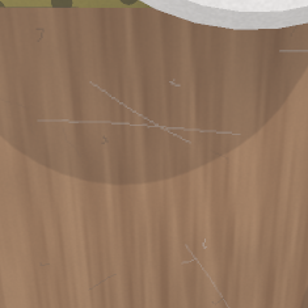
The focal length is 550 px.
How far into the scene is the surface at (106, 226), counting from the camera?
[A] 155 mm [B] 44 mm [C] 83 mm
[A]
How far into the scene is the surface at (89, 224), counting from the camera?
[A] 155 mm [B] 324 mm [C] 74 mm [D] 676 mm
[A]
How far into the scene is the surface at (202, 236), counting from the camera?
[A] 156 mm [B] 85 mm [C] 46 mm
[A]
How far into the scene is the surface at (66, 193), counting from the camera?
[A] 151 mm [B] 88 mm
[A]
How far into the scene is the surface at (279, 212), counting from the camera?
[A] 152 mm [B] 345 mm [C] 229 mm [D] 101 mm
[A]
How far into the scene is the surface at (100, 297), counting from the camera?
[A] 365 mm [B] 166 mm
[B]
